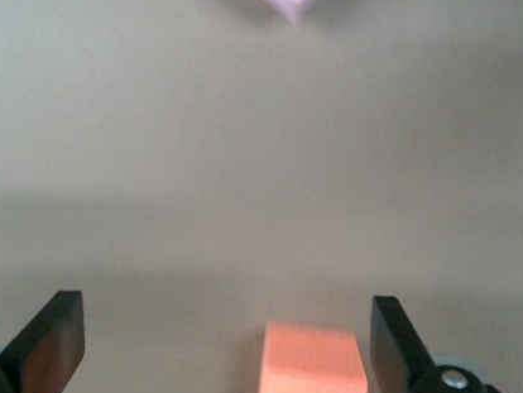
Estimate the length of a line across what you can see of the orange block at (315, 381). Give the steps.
Physical size ≈ 5.9 cm
Edge pixels: (261, 377), (368, 386)
Apparent size = √((368 − 261)² + (386 − 377)²) = 107 px
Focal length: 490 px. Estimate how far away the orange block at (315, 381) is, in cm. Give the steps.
Depth = focal length × physical size / apparent size = 490 × 5.9 / 107 = 27.0 cm
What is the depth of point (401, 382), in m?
0.118
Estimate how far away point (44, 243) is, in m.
0.334
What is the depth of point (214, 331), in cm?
33.1
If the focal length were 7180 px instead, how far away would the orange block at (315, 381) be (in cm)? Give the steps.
Depth = focal length × physical size / apparent size = 7180 × 5.9 / 107 = 395.9 cm
